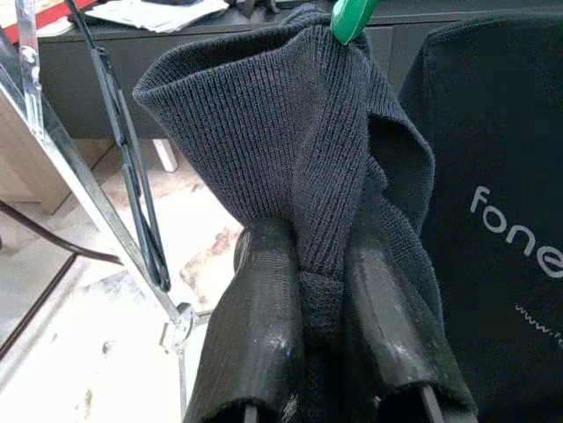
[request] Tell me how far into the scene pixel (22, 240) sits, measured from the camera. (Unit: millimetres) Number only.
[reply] 1163
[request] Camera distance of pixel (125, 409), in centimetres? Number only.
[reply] 76.3
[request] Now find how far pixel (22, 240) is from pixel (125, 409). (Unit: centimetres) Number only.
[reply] 73.9
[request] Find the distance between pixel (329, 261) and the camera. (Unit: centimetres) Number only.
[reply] 6.8
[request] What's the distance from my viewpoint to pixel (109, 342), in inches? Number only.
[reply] 34.4
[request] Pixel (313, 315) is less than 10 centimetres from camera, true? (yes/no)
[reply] yes
